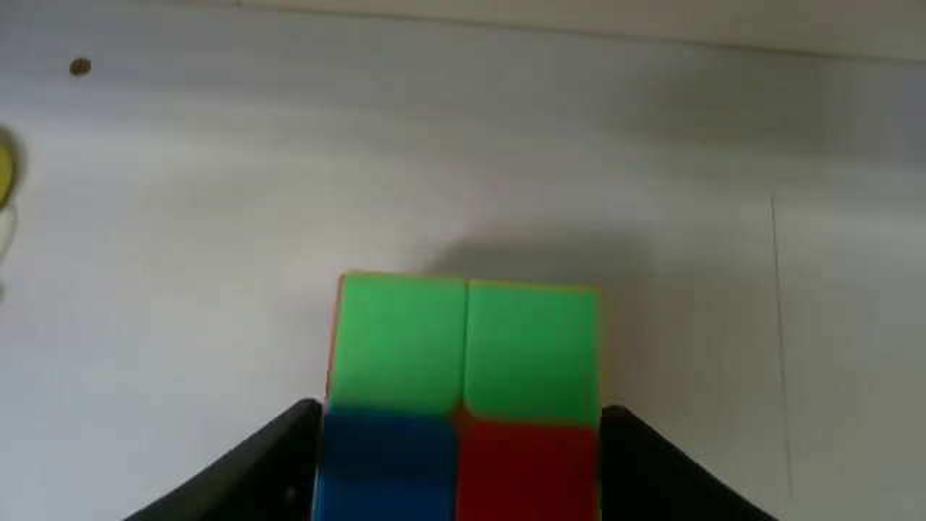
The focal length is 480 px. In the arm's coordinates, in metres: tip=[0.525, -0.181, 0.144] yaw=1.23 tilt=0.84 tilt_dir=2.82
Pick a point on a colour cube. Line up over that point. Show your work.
Colour cube: at (463, 363)
Spot straight below the gripper: (462, 410)
Error right in the picture ≈ 0.000 m
Error up in the picture ≈ 0.009 m
Picture right, in the arm's axes = (cos(yaw), sin(yaw)) = (cos(1.23), sin(1.23)) = (0.334, 0.942)
Picture up, in the arm's axes = (-sin(yaw), cos(yaw)) = (-0.942, 0.334)
Move = error right × picture right + error up × picture up = 0.000 × (0.334, 0.942) + 0.009 × (-0.942, 0.334) = (-0.008, 0.003) m
Goal = tip + move = (0.525, -0.181) + (-0.008, 0.003) = (0.517, -0.178) m
Length of the move = √((-0.008)² + 0.003²) = 0.009 m
Lined up to begin with (within 0.02 m)? 0.009 < 0.02, so yes
